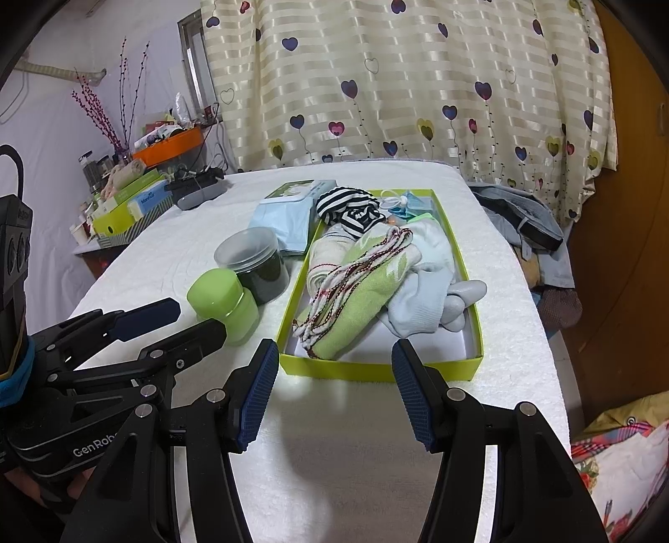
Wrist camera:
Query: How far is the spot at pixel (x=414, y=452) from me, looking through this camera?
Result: 13.7 centimeters.
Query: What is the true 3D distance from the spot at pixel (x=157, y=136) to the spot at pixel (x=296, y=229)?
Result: 85.9 centimeters.
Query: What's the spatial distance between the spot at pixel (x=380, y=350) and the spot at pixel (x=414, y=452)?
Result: 8.9 centimeters.
